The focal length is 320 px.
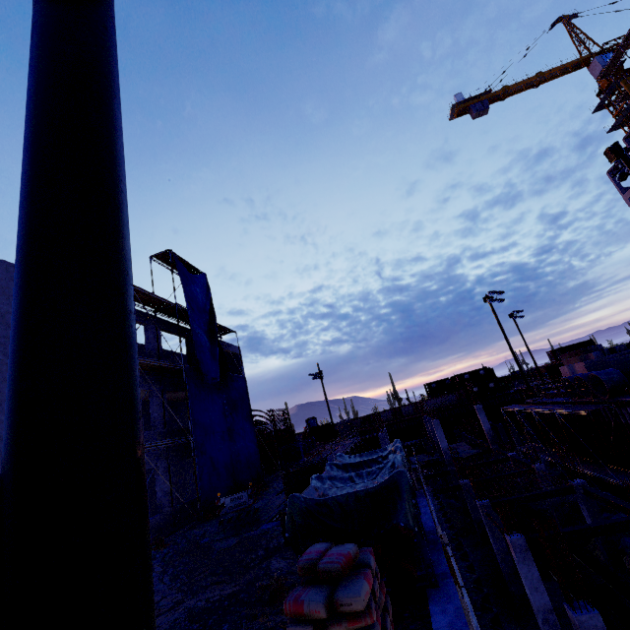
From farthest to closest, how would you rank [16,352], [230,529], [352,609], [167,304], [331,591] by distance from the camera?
[167,304] > [230,529] > [331,591] > [352,609] > [16,352]

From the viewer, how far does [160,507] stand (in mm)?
15875

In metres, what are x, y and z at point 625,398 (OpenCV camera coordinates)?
(18.32, 4.91, 18.58)

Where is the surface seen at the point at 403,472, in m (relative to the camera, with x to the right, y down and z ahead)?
(1.63, 2.93, 5.84)

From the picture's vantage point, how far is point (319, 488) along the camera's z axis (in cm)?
741

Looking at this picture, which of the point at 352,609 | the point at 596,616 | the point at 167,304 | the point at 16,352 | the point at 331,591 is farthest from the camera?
the point at 167,304

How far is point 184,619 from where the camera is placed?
6262 mm

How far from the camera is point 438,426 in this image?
2797 cm

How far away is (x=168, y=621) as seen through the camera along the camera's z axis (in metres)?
6.45

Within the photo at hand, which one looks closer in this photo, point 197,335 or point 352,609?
point 352,609

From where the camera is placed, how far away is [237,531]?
39.3ft

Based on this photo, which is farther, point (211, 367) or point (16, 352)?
point (211, 367)

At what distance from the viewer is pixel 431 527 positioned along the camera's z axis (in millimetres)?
7785

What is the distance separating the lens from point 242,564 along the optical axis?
8688 mm

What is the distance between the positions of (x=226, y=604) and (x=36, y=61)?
875 centimetres

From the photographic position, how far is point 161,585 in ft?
28.6

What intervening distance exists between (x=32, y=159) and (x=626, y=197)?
58.5 m

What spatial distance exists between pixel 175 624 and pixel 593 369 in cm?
3167

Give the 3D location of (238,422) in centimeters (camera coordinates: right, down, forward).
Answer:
(-542, 765, 2236)

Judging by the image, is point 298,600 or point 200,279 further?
point 200,279

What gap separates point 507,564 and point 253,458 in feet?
52.9

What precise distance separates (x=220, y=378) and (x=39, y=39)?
21.5 meters

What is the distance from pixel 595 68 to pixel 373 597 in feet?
258
